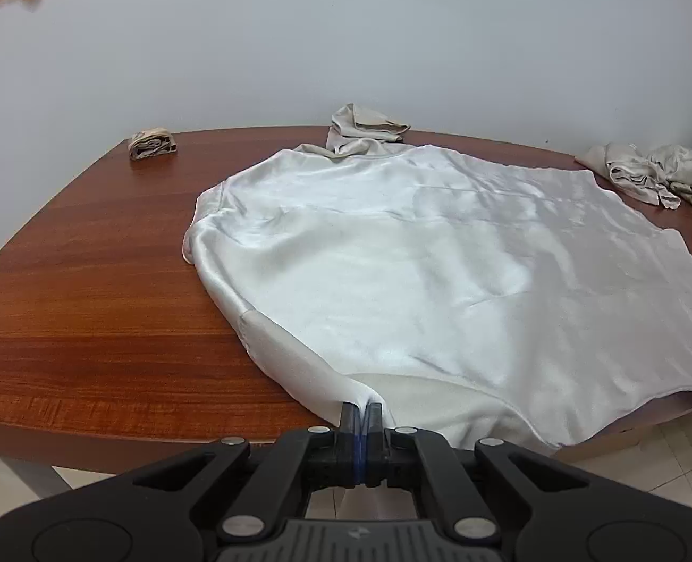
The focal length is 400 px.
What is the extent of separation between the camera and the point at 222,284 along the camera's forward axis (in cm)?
29.4

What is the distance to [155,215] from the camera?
1.432 ft

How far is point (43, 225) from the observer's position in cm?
41.7

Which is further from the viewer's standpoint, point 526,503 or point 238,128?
point 238,128

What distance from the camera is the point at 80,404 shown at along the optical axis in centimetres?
21.2

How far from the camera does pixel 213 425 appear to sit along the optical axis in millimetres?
212

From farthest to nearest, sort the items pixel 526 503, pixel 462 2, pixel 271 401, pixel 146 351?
1. pixel 462 2
2. pixel 146 351
3. pixel 271 401
4. pixel 526 503

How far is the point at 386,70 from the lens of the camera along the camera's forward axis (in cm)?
72.0

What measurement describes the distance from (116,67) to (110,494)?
874 millimetres

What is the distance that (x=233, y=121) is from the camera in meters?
0.752

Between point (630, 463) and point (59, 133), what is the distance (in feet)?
6.075

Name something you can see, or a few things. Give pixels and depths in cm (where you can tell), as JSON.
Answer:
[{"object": "pale satin garment", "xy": [424, 277]}, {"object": "tabletop", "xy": [79, 304], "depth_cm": 29.5}]

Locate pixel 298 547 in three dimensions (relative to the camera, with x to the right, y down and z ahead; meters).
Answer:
(-0.008, 0.042, 0.052)

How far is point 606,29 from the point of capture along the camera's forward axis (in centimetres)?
64.3

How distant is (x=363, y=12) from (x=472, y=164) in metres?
0.378

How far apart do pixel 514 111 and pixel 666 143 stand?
547 mm

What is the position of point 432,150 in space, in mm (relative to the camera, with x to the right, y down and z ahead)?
(142, -220, 625)

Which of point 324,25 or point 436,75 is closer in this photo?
point 324,25
